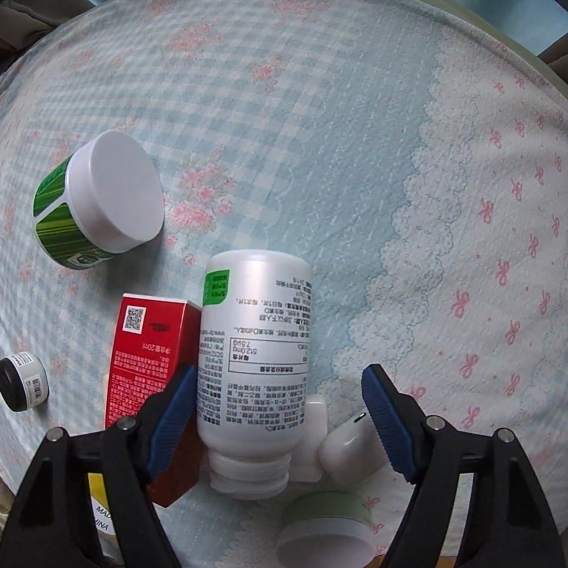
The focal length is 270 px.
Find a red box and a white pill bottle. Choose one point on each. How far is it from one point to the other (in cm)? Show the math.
Red box: pixel (157, 332), depth ≈ 11.3 cm
White pill bottle: pixel (257, 294), depth ≈ 10.1 cm
Gap in the image plane ≈ 5.0 cm
Depth gap = 11.3 - 10.1 = 1.2 cm
Straight-line distance = √(gap in the image plane² + depth gap²) = √(5.0² + 1.2²) = 5.1 cm
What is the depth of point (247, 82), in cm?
13.4
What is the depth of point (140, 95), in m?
0.144
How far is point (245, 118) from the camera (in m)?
0.137
